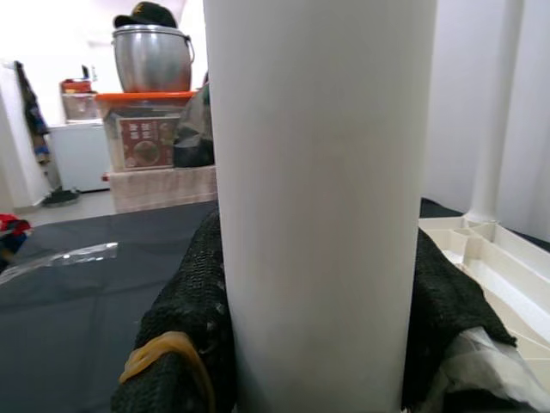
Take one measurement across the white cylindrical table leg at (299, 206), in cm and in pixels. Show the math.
Actual size ≈ 3.4 cm
Opposite edges: (220, 206), (418, 206)
Size in pixels = 418 - 220 = 198 px
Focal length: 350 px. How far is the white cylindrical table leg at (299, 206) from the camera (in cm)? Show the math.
Depth = focal length × actual size / size in pixels = 350 × 3.4 / 198 = 6.0 cm
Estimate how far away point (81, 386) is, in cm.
29.7
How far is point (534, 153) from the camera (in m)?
0.565
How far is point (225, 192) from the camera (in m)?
0.059
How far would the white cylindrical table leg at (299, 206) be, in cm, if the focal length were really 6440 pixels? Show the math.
Depth = focal length × actual size / size in pixels = 6440 × 3.4 / 198 = 110.6 cm
